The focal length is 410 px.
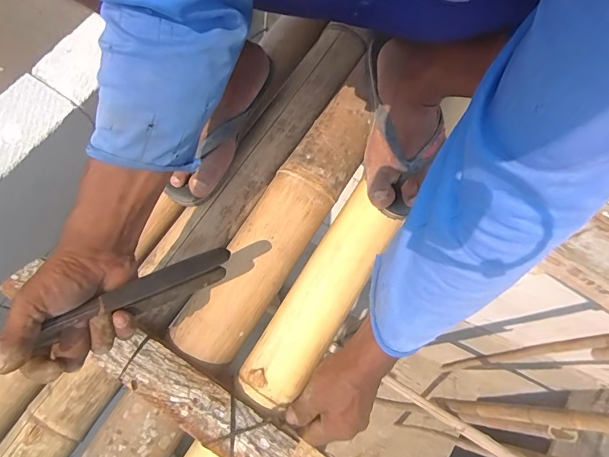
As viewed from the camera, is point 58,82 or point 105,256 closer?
point 105,256

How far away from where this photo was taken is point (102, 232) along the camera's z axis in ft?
1.067

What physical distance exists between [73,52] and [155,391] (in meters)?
0.494

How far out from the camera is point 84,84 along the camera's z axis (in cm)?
56.3

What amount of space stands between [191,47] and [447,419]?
7.384 ft

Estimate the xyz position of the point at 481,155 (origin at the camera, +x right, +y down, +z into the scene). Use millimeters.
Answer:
(107, -45, 259)

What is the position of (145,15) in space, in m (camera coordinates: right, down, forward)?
(-0.112, -0.150, 0.283)

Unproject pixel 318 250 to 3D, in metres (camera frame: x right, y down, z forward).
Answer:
(0.016, 0.027, 0.505)

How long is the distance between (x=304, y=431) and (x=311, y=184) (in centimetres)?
27.8

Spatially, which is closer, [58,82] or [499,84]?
[499,84]

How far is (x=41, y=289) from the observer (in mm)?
290

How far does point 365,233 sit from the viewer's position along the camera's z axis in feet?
1.641

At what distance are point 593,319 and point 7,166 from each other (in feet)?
7.856

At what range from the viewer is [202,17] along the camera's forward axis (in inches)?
11.32

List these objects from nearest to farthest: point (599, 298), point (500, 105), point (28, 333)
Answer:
point (500, 105), point (28, 333), point (599, 298)

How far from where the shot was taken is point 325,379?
1.370ft

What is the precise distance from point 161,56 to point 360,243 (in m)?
0.301

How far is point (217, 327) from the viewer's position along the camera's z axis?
0.464 metres

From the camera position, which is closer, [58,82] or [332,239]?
[332,239]

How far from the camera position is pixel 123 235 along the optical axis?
0.339 metres

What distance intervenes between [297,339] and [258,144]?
25.0 cm

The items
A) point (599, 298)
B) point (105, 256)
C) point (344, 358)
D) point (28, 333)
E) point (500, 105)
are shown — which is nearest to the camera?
point (500, 105)

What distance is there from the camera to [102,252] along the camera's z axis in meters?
0.328
